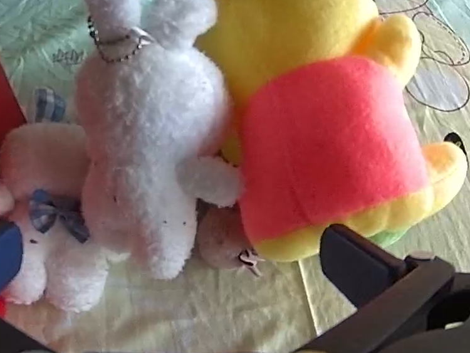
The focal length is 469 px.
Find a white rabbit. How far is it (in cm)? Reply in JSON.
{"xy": [143, 123], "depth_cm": 20.9}
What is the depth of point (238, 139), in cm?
23.5
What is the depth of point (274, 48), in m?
0.224
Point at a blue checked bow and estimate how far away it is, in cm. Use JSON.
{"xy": [43, 198], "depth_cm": 26.1}
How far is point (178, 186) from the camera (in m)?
0.228
